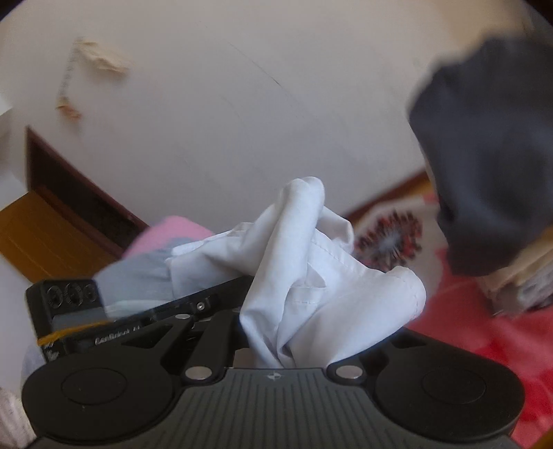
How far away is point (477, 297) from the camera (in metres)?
0.199

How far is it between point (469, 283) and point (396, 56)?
754 mm

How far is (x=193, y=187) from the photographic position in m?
1.218

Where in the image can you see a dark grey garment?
(491,155)

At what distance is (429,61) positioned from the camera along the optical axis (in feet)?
1.907

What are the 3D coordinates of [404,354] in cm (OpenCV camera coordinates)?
(3.7, 3.3, 6.2)

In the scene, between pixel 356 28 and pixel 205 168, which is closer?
pixel 356 28

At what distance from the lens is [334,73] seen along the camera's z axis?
2.316ft

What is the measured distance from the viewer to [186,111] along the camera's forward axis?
0.917 m

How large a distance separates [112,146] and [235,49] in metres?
0.861

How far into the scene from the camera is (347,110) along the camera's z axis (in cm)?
79.6

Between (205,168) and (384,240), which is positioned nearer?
(384,240)

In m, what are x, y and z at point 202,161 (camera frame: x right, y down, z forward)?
(-0.324, -0.340, 1.090)

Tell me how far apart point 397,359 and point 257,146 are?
3.305 feet

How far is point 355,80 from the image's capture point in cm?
70.9

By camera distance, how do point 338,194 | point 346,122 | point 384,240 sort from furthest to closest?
point 338,194
point 346,122
point 384,240

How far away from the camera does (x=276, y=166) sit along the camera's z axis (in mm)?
1039

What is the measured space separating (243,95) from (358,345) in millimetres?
947
